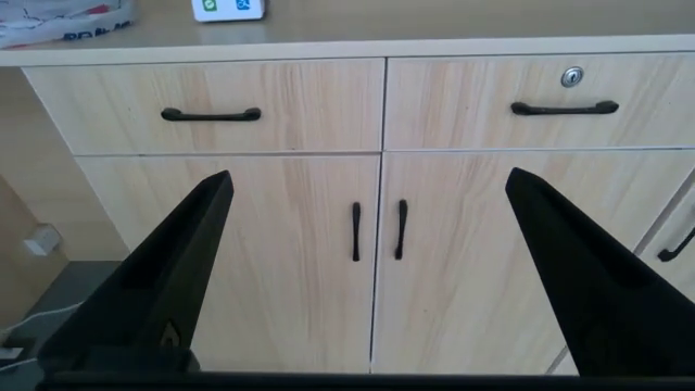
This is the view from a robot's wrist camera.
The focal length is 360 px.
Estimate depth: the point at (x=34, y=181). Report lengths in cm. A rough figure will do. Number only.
113
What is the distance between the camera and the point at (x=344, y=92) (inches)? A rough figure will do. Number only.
18
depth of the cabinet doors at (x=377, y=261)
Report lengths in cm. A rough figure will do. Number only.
65
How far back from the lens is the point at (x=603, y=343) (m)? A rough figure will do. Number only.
0.08
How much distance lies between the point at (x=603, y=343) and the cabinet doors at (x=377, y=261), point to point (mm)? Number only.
581
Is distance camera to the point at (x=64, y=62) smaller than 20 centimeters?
No
